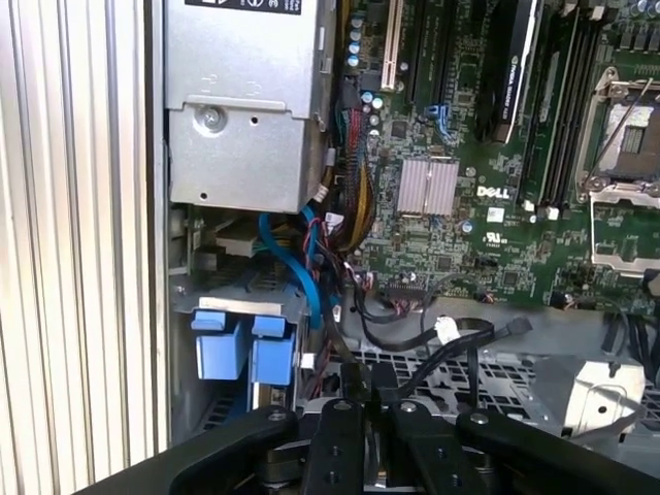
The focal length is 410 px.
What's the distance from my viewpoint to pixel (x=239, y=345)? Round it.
Somewhere near 23 centimeters.

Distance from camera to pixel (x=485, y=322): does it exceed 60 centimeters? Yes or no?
No.

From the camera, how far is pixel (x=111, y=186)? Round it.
The camera is 37 centimeters from pixel (x=111, y=186).

